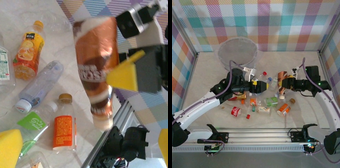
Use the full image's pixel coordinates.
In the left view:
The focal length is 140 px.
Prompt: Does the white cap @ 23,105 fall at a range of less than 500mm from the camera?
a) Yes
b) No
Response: a)

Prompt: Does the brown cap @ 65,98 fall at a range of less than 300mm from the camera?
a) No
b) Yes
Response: a)

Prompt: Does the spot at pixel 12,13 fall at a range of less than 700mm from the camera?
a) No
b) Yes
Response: b)

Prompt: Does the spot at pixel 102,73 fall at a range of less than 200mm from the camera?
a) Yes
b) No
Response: a)

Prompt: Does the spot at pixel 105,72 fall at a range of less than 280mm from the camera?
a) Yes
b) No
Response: a)

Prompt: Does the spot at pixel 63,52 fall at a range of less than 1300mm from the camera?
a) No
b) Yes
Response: b)

